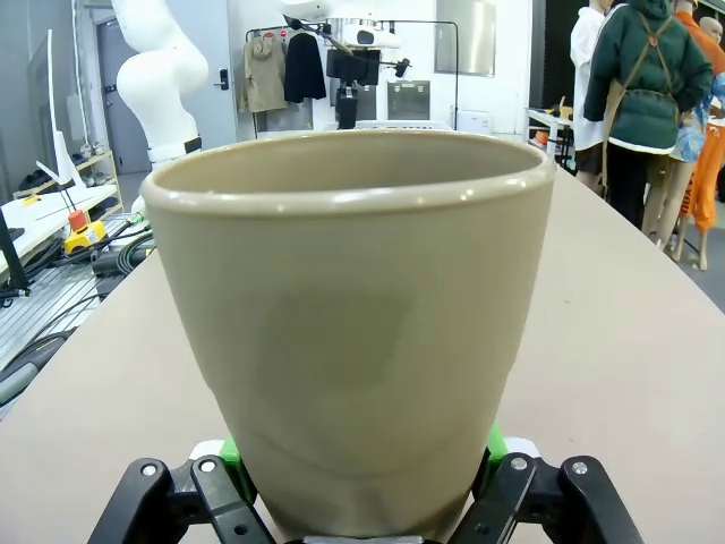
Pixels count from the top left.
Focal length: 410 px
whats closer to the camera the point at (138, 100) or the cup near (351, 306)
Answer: cup near (351, 306)
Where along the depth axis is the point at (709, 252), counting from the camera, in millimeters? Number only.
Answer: 2297
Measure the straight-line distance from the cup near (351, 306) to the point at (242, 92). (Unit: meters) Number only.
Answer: 4.155
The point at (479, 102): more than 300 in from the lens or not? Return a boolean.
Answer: False
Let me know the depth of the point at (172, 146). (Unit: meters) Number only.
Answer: 0.719
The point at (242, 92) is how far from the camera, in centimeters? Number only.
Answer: 356.9
